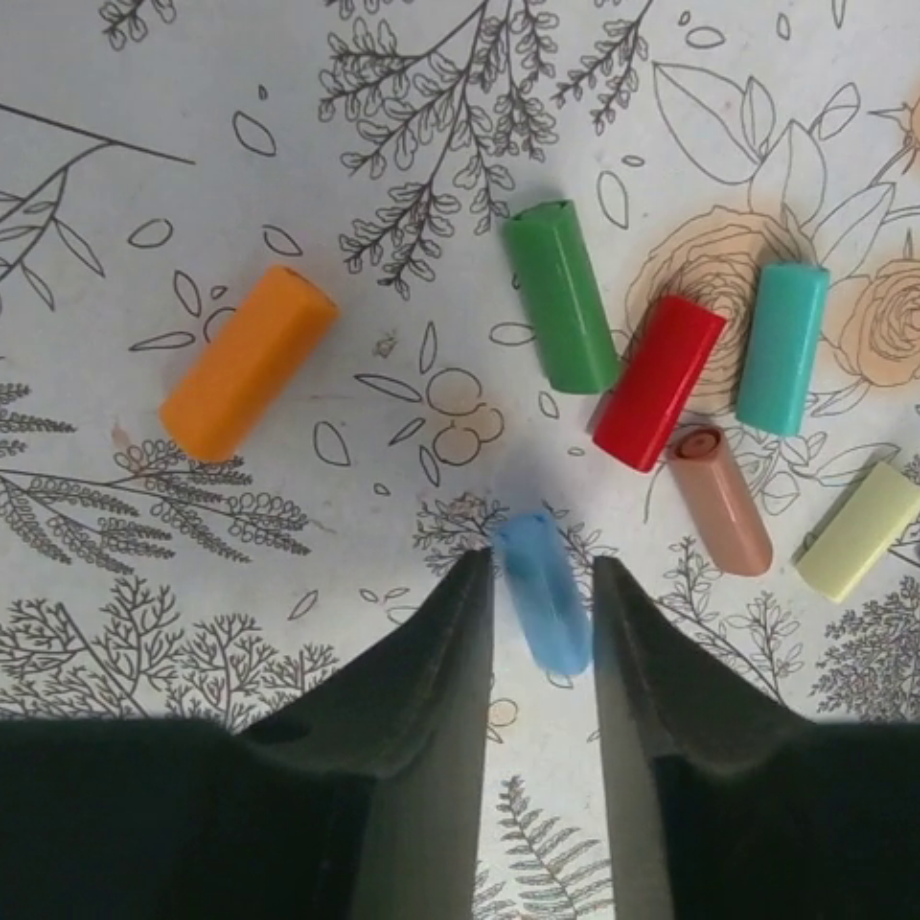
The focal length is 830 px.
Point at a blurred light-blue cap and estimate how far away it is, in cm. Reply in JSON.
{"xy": [541, 587], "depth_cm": 14.8}
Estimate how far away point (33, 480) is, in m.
0.127
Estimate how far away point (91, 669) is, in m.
0.142
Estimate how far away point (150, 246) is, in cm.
11.9
